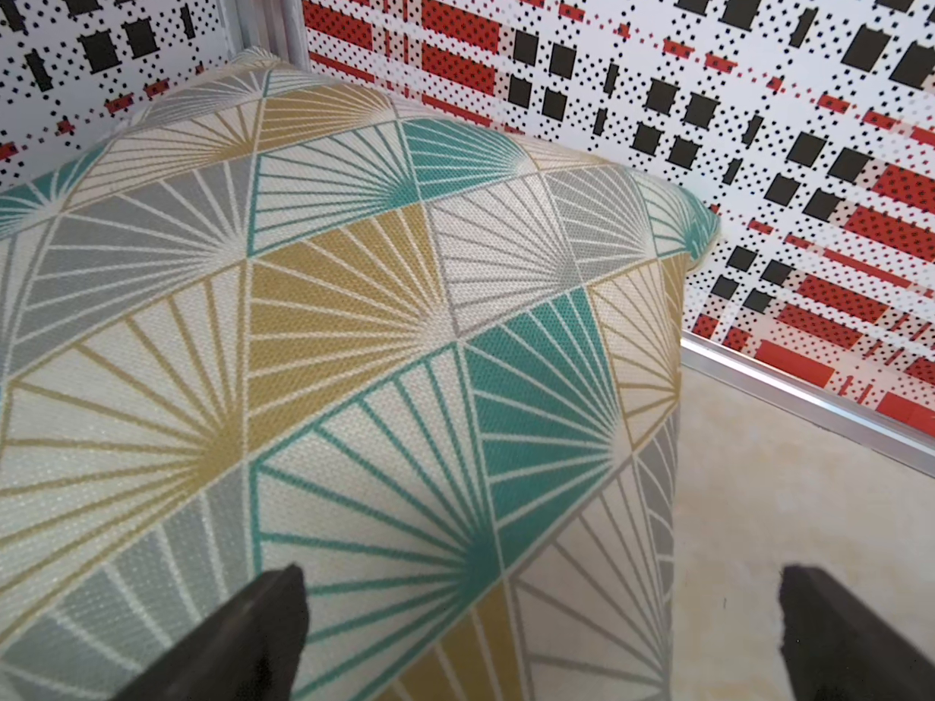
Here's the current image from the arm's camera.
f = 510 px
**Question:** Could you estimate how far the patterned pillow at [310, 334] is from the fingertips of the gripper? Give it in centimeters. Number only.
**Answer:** 11.9

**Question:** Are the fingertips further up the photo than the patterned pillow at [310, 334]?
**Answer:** no

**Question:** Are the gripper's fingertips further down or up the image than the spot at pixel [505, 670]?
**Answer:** up

